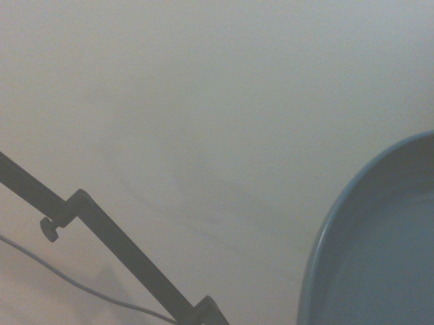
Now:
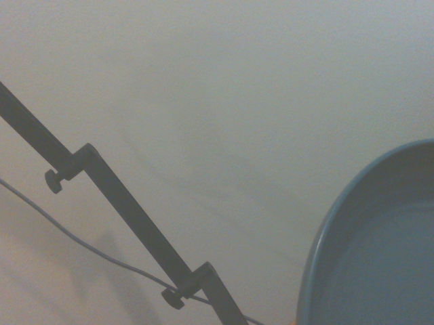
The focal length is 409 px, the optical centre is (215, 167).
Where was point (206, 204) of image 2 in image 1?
[201, 230]
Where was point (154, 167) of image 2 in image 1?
[147, 199]
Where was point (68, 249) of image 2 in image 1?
[68, 286]
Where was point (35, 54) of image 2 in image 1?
[19, 100]
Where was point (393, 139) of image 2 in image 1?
[379, 149]
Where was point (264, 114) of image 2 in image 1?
[251, 138]
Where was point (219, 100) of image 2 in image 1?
[206, 128]
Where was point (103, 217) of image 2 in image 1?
[100, 251]
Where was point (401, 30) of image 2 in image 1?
[380, 41]
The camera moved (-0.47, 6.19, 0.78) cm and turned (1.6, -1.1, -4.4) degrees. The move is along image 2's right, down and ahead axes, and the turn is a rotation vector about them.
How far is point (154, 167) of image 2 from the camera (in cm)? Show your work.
In image 1: (147, 199)
Lens distortion: small
Without the rotation = (147, 199) rotated by (-1.6, 1.1, 4.4) degrees = (152, 205)
Parallax in y = 205 - 167 = 38 px
Pixels from centre = 205 - 167 = 38 px
Depth = (focal length * move down - pixels from centre * move ahead) / parallax = (409 * 6.19 - 38 * 0.78) / 38 = (2531.71 - 29.64) / 38 = 2502.07 / 38 = 65.8 cm
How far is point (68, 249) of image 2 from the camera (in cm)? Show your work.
In image 1: (68, 286)
Lens distortion: small
Without the rotation = (68, 286) rotated by (-1.6, 1.1, 4.4) degrees = (67, 286)
Parallax in y = 286 - 249 = 37 px
Pixels from centre = 286 - 167 = 119 px
Depth = (focal length * move down - pixels from centre * move ahead) / parallax = (409 * 6.19 - 119 * 0.78) / 37 = (2531.71 - 92.82) / 37 = 2438.89 / 37 = 65.9 cm
